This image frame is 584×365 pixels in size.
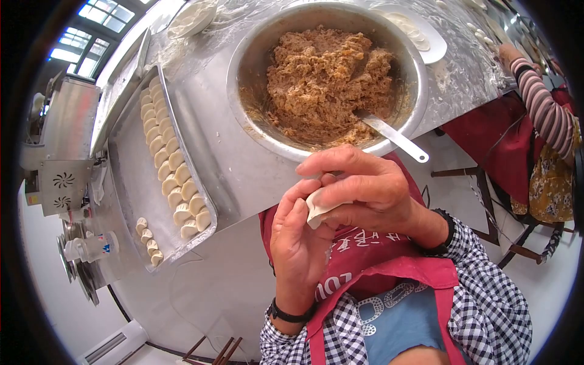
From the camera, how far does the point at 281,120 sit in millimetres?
287

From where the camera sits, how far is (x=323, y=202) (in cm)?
15.7

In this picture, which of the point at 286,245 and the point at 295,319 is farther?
the point at 295,319

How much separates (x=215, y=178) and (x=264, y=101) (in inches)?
6.70

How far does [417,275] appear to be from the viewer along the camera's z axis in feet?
0.507

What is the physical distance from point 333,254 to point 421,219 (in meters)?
0.154

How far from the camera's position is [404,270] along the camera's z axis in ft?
0.531

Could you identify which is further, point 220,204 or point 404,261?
point 220,204

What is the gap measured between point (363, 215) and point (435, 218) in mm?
123

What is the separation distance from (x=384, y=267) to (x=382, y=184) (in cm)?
9.4

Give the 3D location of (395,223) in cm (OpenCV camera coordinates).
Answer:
(8.8, 3.2, 16.1)

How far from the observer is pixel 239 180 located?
31.9 centimetres

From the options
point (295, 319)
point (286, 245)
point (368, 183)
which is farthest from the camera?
point (295, 319)

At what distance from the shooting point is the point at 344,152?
5.99 inches

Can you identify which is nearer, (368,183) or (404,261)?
(368,183)

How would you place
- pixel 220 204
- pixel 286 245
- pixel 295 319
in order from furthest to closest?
pixel 220 204, pixel 295 319, pixel 286 245

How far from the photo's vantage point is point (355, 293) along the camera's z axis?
223mm

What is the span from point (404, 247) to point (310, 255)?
0.157 metres

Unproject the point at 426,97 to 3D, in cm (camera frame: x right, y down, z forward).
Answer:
(16.5, -12.3, 18.8)

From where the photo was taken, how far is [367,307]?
201mm

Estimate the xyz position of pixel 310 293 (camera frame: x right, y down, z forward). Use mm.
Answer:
(9, 129, 208)

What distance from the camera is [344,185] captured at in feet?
0.484

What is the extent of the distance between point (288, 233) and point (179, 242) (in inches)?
13.02
